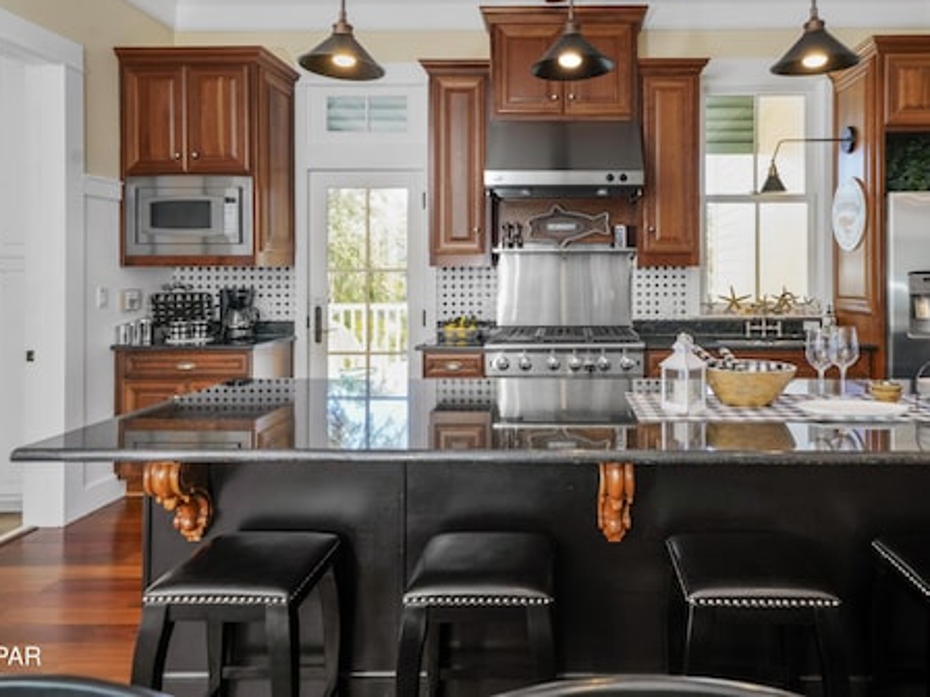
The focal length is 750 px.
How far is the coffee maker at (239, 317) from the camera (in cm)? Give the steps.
Edges: (238, 286), (238, 342)
Real size ≈ 35.4 cm
Size in the image = 342 − 286 = 56 px
Depth = focal length × real size ÷ size in the image = 750 × 35.4 ÷ 56 = 474.1 cm
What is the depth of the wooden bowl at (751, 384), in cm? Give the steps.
Edges: (706, 377), (794, 377)
Real size ≈ 25.0 cm
Size in the image = 794 − 706 = 88 px
Depth = focal length × real size ÷ size in the image = 750 × 25.0 ÷ 88 = 213.1 cm
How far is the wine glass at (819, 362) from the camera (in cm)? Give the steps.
Edges: (816, 324), (820, 391)
Real size ≈ 19.9 cm
Size in the image = √((820 − 816)² + (391 − 324)²) = 67 px
Depth = focal length × real size ÷ size in the image = 750 × 19.9 ÷ 67 = 222.8 cm
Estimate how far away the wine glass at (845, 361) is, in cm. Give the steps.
Edges: (844, 325), (844, 392)
Real size ≈ 19.3 cm
Size in the image = 392 − 325 = 67 px
Depth = focal length × real size ÷ size in the image = 750 × 19.3 ÷ 67 = 216.0 cm
